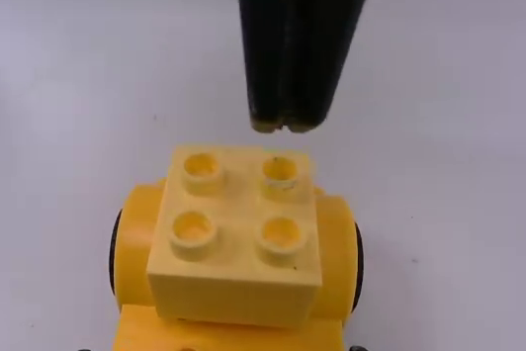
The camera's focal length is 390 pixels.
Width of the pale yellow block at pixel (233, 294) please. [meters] About 0.032 m across.
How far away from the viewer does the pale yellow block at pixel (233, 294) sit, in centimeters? It's about 7.7 cm away.
